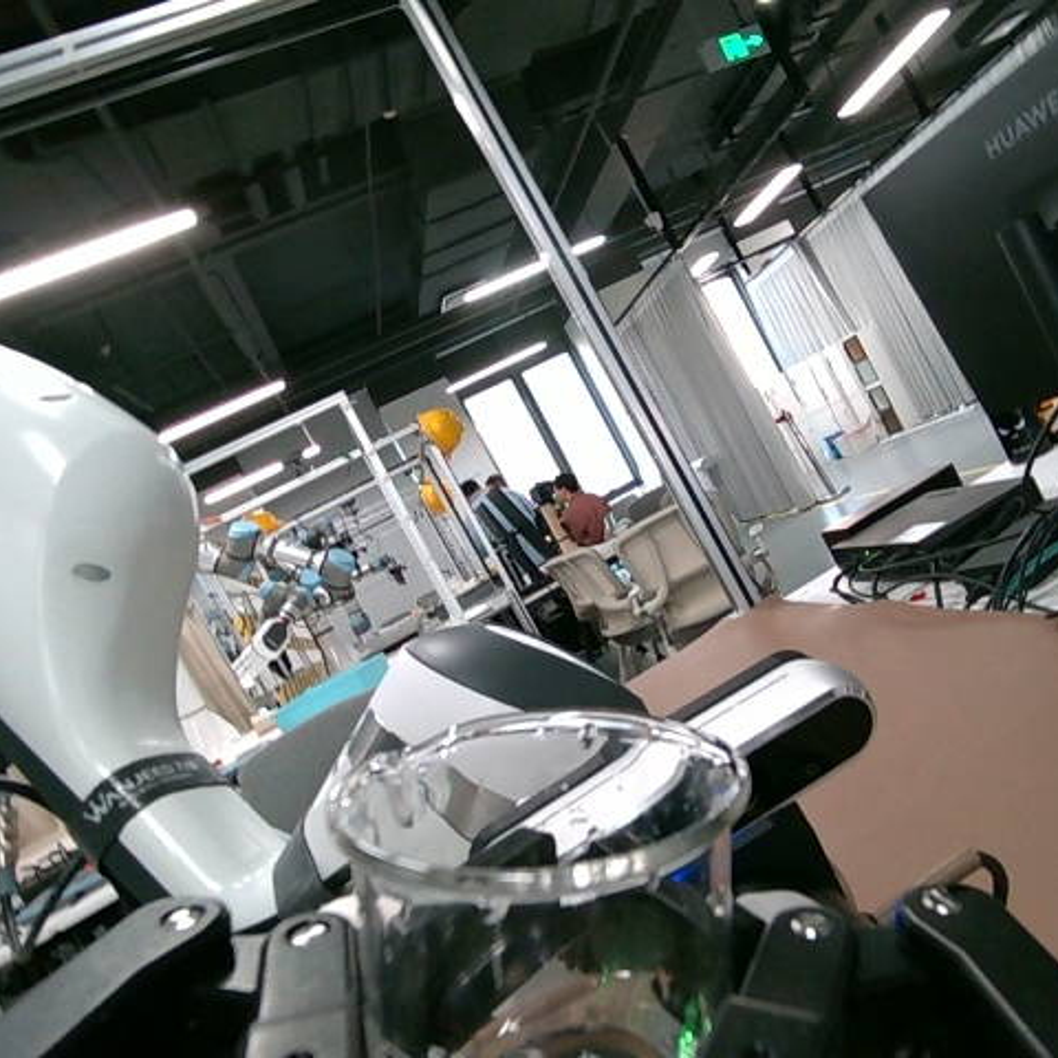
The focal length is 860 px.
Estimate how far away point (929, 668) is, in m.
0.77
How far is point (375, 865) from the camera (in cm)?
9.6
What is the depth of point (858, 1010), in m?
0.10
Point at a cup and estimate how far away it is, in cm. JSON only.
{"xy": [589, 931], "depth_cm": 9.4}
